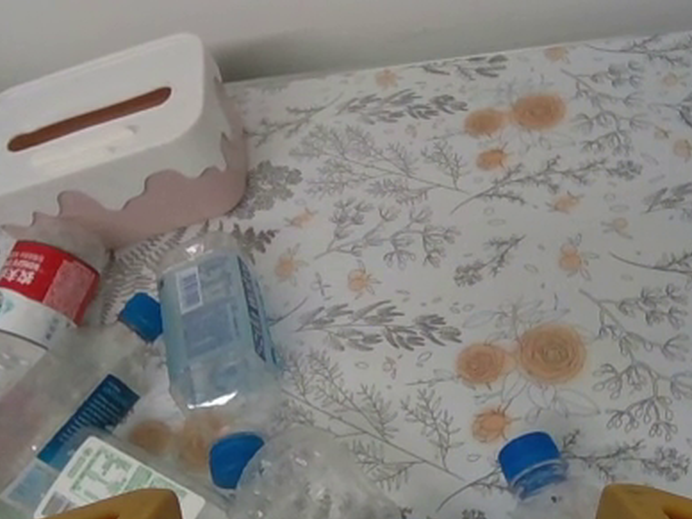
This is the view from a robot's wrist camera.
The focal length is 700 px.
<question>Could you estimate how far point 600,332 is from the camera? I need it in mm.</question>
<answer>about 401 millimetres</answer>
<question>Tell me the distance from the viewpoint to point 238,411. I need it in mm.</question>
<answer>about 419 millimetres</answer>
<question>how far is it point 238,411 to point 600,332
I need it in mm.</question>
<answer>about 218 millimetres</answer>
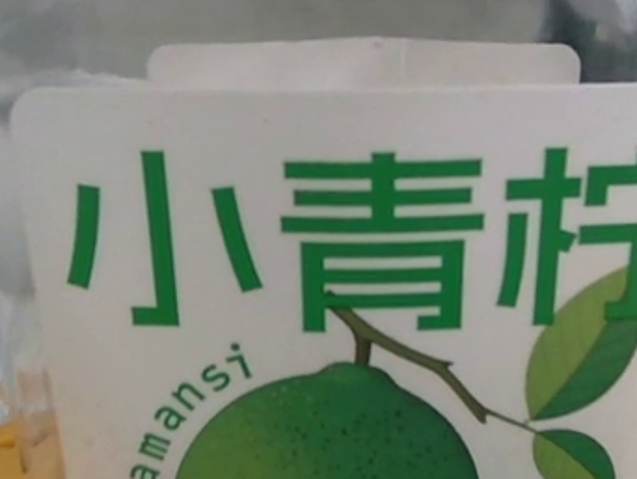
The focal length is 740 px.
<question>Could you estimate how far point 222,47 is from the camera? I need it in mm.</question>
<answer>about 49 millimetres</answer>
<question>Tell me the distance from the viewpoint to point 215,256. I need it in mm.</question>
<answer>about 54 millimetres</answer>
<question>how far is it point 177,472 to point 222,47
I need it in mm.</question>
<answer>about 34 millimetres</answer>
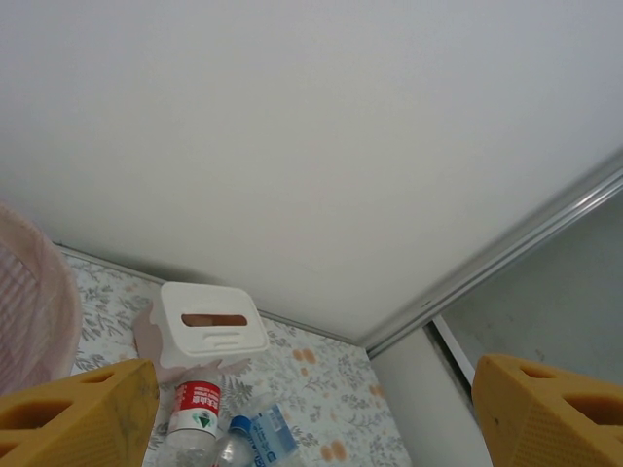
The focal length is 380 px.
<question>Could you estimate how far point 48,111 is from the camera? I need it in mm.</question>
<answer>about 481 millimetres</answer>
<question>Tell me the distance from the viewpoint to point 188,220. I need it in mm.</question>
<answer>about 657 millimetres</answer>
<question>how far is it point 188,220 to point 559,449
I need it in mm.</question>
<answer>about 645 millimetres</answer>
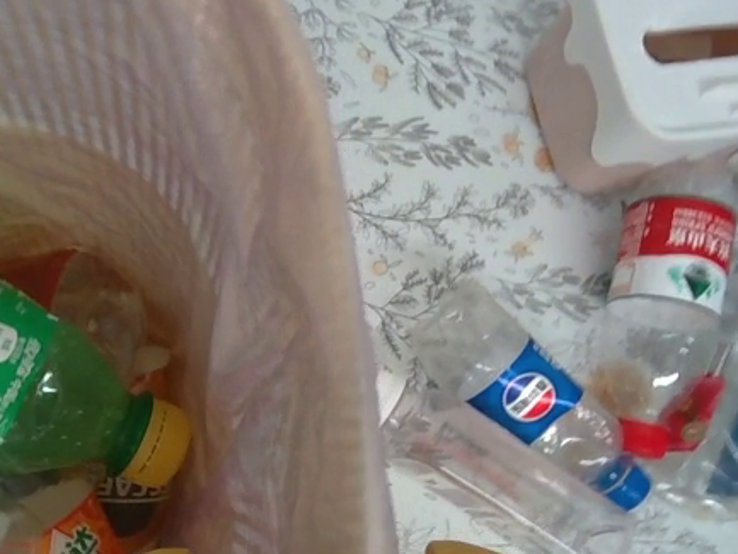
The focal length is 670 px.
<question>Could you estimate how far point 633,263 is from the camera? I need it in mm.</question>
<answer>about 422 millimetres</answer>
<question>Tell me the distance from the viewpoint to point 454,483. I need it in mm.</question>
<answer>about 363 millimetres</answer>
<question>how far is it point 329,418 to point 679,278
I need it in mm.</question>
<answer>about 365 millimetres</answer>
